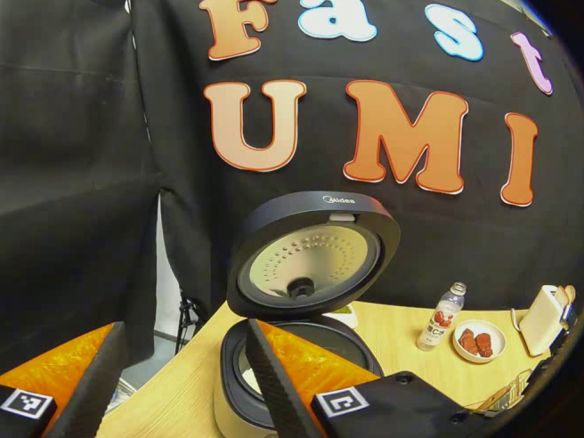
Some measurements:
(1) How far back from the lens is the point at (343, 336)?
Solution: 44.1 cm
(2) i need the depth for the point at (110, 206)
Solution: 71.3 cm
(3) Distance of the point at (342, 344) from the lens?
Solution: 43.2 cm
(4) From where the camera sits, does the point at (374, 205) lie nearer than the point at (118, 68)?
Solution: yep
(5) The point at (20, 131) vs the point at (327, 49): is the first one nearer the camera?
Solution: yep
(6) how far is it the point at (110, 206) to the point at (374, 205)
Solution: 73.3 cm
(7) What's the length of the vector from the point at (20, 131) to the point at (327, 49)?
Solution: 85.6 cm
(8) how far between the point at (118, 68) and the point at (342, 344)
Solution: 111.1 cm
